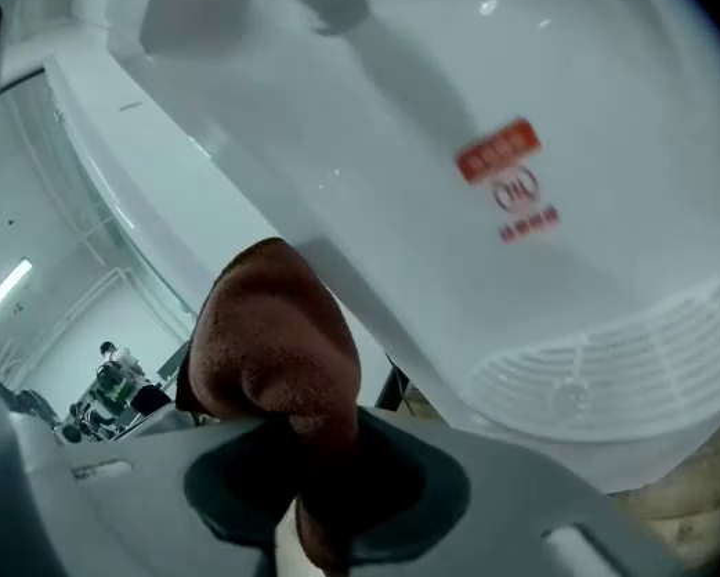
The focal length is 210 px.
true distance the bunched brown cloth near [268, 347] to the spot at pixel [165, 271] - 470 millimeters.
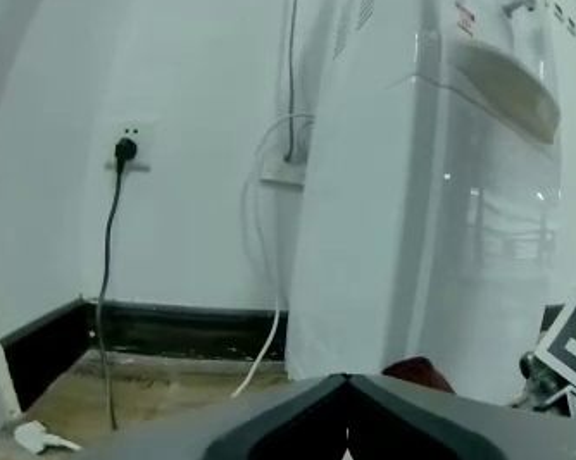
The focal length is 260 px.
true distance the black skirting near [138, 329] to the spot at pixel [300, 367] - 288 millimeters.
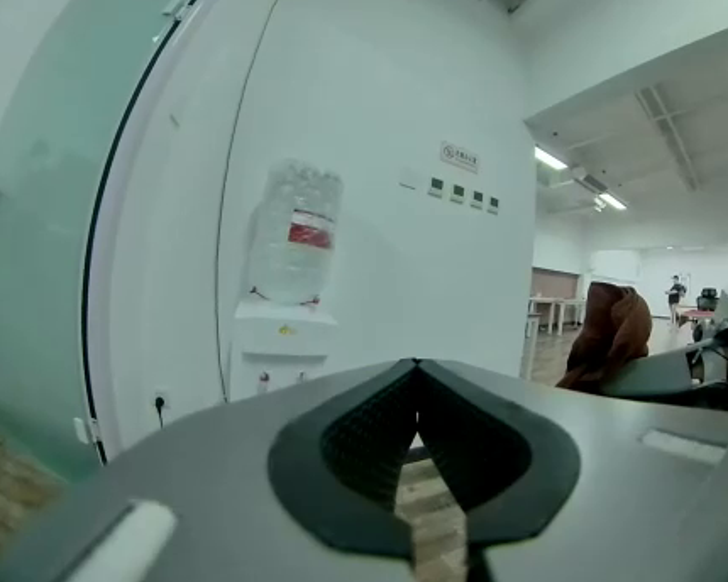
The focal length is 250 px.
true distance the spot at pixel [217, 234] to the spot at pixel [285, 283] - 356 millimeters.
